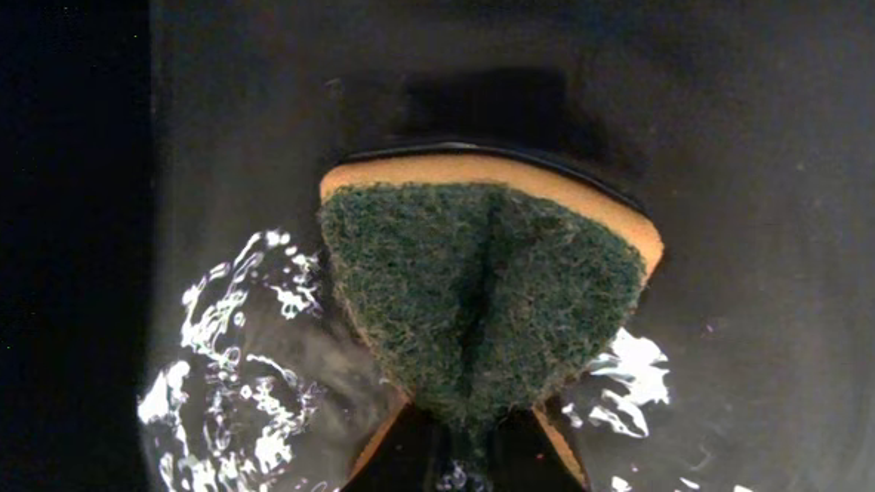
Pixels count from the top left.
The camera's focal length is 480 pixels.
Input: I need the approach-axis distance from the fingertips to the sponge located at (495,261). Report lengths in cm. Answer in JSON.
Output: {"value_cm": 0.5}
